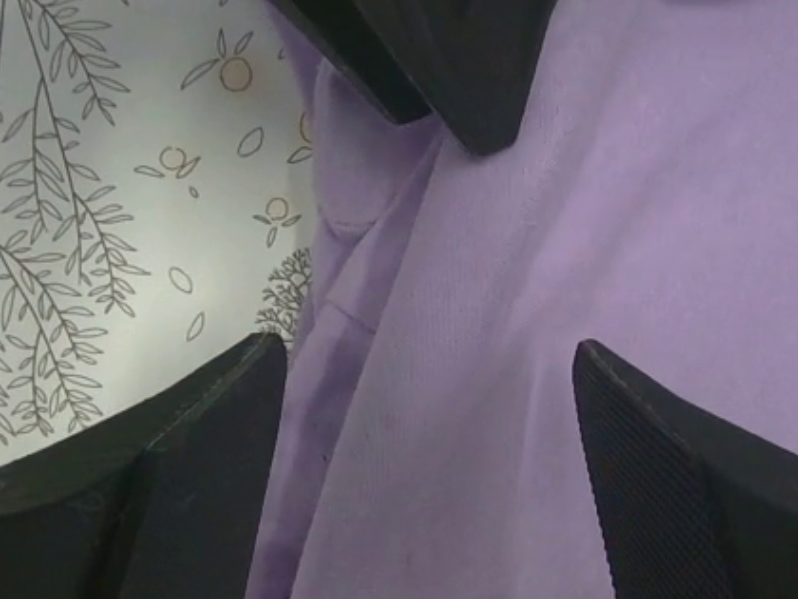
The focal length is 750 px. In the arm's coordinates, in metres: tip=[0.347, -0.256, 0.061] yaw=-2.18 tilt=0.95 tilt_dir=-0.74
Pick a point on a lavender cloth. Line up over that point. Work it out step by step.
Lavender cloth: at (776, 181)
Going straight down, the gripper lands at: (421, 354)
Offset right in the picture ≈ 0.089 m
Offset up in the picture ≈ 0.040 m
Picture right, in the arm's axes = (cos(yaw), sin(yaw)) = (cos(-2.18), sin(-2.18)) = (-0.572, -0.820)
Picture up, in the arm's axes = (-sin(yaw), cos(yaw)) = (0.820, -0.572)
Move = offset right × picture right + offset up × picture up = 0.089 × (-0.572, -0.820) + 0.040 × (0.820, -0.572) = (-0.018, -0.096) m
Goal = tip + move = (0.347, -0.256) + (-0.018, -0.096) = (0.329, -0.352) m
Length of the move = √((-0.018)² + (-0.096)²) = 0.098 m
Lined up before moving (within 0.02 m)? 0.098 ≥ 0.02, so no
